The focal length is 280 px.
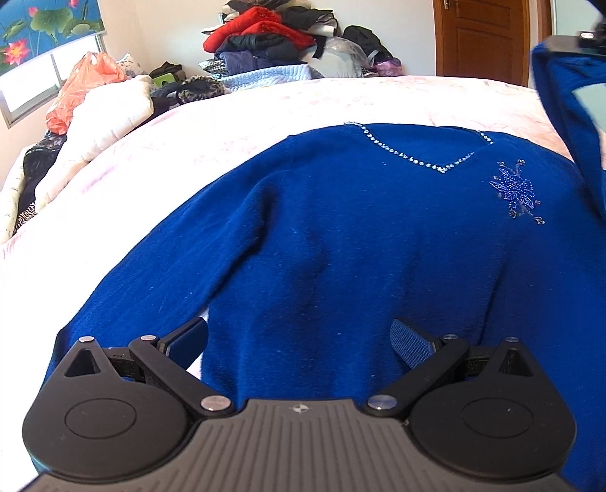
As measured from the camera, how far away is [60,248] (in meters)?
0.297

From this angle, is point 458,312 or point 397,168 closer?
point 458,312

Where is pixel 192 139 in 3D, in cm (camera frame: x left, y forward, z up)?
(19.4, 45.7, 20.1)

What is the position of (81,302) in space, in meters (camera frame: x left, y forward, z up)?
(0.222, 0.221, -0.053)

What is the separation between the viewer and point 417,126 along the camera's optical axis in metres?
0.326

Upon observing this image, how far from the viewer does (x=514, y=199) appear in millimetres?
225

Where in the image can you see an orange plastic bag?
(83, 83)

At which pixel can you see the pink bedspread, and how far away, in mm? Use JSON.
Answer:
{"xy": [235, 125], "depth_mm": 470}

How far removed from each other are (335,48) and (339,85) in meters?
1.308

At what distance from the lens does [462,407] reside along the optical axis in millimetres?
51

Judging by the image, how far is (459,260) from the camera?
185 millimetres

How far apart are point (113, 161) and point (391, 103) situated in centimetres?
57.0

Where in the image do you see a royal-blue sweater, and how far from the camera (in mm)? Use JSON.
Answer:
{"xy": [341, 235], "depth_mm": 226}

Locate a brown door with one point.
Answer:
(481, 38)

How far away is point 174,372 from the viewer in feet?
0.238

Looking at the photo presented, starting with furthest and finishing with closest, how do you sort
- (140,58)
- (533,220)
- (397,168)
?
1. (140,58)
2. (397,168)
3. (533,220)

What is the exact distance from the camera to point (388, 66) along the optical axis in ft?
5.436

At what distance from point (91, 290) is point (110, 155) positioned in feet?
1.509

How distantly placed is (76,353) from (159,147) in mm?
492

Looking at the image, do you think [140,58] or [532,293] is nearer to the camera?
[532,293]

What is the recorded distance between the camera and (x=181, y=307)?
0.653 ft
